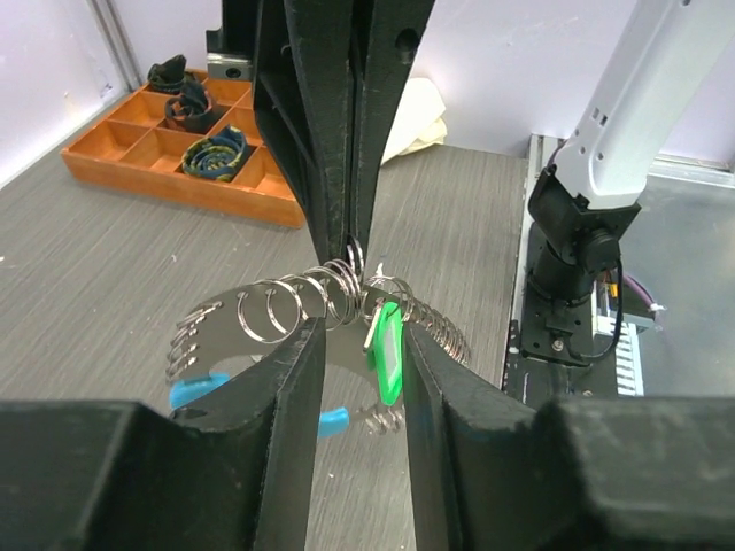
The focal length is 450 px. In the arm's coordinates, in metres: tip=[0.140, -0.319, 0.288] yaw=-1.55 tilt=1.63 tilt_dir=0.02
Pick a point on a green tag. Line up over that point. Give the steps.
Green tag: at (387, 350)
Going straight down, the gripper lands at: (362, 359)
Error right in the image ≈ 0.009 m
Error up in the image ≈ 0.003 m
Image right, in the arm's axes = (cos(yaw), sin(yaw)) = (cos(-1.55), sin(-1.55)) = (0.021, -1.000)
Image up, in the arm's axes = (-sin(yaw), cos(yaw)) = (1.000, 0.021)
Move = error right × image right + error up × image up = 0.009 × (0.021, -1.000) + 0.003 × (1.000, 0.021) = (0.003, -0.009) m
Target = tip + move = (0.140, -0.319) + (0.003, -0.009) = (0.143, -0.328) m
Distance to move = √(0.003² + (-0.009)²) = 0.009 m
Lined up to begin with (within 0.02 m)? 0.009 < 0.02, so yes
